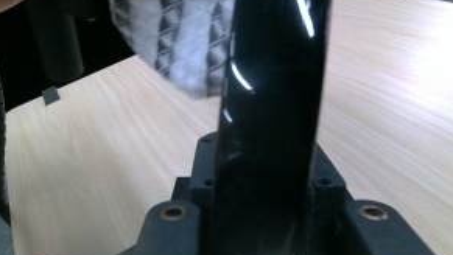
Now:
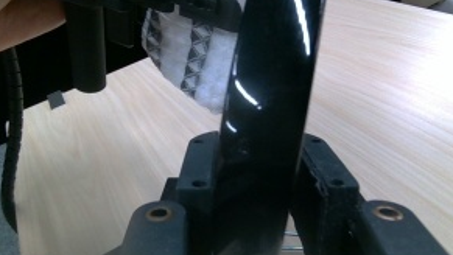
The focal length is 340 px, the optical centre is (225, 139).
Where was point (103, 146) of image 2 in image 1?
[99, 142]
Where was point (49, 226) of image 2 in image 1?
[44, 223]
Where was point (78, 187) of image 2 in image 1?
[74, 183]
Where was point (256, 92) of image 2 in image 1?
moved
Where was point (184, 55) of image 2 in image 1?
moved
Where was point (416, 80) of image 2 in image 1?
[416, 70]
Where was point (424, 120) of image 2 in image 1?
[425, 110]
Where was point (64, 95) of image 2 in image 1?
[59, 91]
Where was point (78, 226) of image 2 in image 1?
[74, 223]
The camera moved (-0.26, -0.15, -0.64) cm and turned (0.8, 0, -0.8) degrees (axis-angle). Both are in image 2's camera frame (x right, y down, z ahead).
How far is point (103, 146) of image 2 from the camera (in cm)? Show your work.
Same point in image 1: (99, 142)
Lens distortion: small
Corrected for the turn = (99, 142) rotated by (-0.8, 0, 0.8) degrees = (99, 145)
Parallax in x = 99 - 103 = -4 px, too small to triangulate
Depth: about 38.3 cm
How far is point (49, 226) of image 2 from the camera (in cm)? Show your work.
Same point in image 1: (44, 223)
Lens distortion: small
Corrected for the turn = (44, 223) rotated by (-0.8, 0, 0.8) degrees = (42, 226)
Parallax in x = 42 - 49 = -7 px, too small to triangulate
Depth: about 30.6 cm
